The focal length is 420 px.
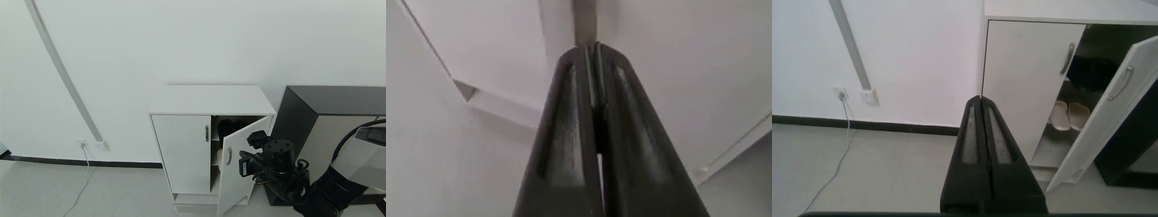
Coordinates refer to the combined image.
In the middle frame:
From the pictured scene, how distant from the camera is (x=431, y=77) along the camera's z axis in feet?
3.272

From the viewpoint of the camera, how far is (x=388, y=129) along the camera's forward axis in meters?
0.943

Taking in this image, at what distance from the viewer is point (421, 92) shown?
982mm

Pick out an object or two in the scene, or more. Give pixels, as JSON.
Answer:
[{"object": "metal handle", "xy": [575, 5]}]

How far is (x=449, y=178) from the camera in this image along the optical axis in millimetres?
894

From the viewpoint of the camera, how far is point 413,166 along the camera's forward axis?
905 millimetres
